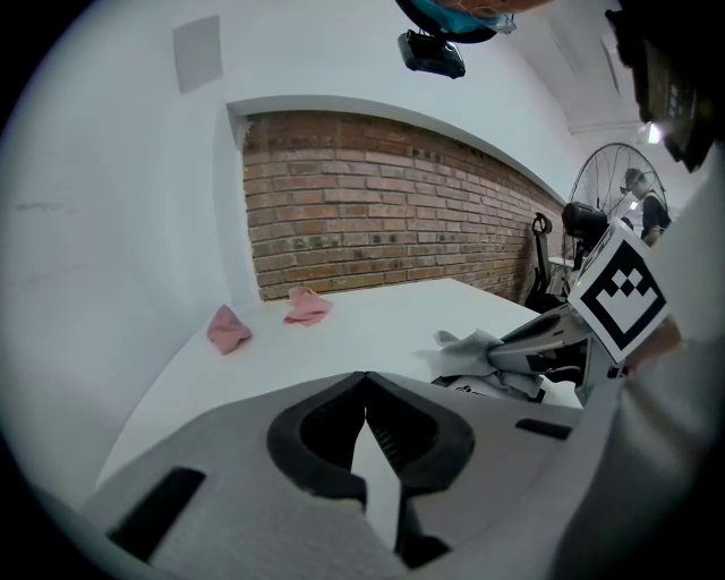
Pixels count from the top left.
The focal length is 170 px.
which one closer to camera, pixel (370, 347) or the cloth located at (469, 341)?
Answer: cloth located at (469, 341)
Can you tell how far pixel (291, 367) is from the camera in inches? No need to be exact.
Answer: 8
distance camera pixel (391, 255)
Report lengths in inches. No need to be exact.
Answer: 30
